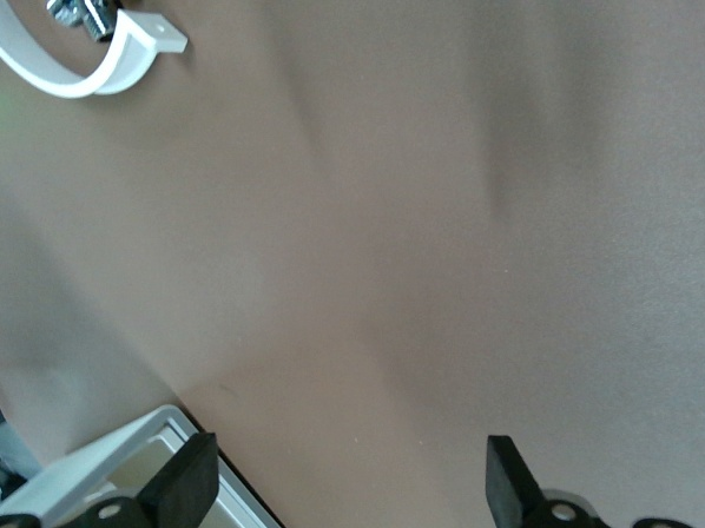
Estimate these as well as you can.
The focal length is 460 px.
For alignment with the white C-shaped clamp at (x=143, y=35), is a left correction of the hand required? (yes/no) yes
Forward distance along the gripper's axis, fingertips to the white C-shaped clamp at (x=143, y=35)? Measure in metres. approx. 0.089 metres
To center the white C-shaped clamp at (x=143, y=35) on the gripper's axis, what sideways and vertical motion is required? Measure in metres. left by 0.114 metres, up by 0.187 metres
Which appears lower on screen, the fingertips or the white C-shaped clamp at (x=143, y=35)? the fingertips
